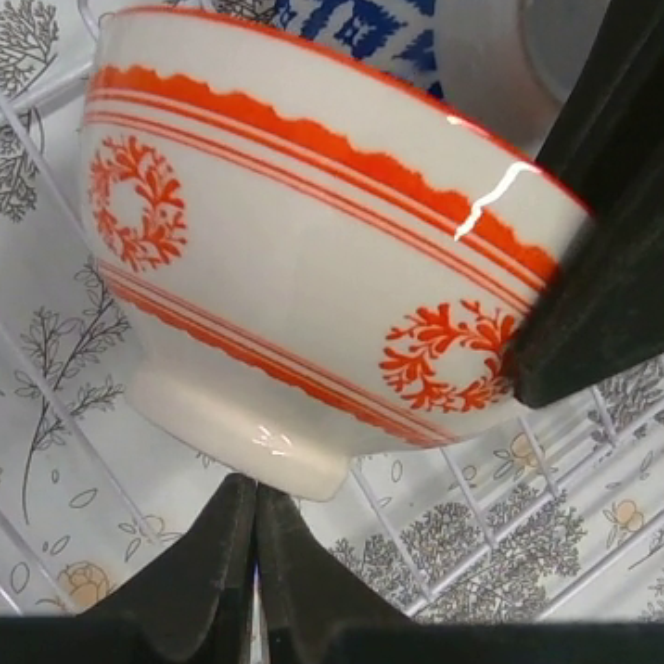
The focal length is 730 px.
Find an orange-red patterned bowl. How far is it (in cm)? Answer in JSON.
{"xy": [293, 271], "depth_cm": 10.2}
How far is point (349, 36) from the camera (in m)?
0.167
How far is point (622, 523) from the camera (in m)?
0.291
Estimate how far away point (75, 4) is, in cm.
19.9
